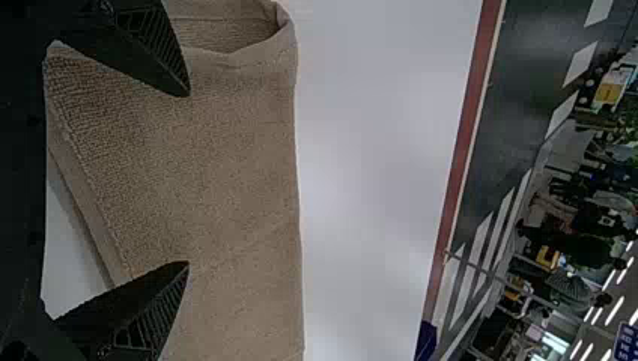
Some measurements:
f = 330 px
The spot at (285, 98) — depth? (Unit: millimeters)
270 mm
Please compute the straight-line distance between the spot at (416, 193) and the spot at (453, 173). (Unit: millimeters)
2681 mm
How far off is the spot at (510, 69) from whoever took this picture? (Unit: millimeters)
3156 mm
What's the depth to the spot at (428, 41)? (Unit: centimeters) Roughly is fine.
41 cm
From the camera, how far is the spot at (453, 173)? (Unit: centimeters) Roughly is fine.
299 cm
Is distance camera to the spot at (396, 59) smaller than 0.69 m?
Yes
